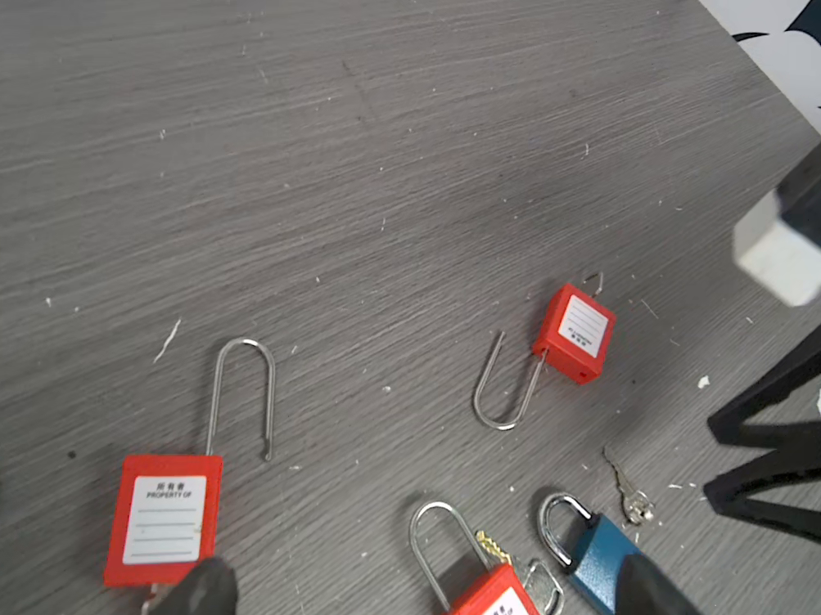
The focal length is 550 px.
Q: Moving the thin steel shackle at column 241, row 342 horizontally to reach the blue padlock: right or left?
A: right
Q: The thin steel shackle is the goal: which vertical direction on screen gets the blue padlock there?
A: up
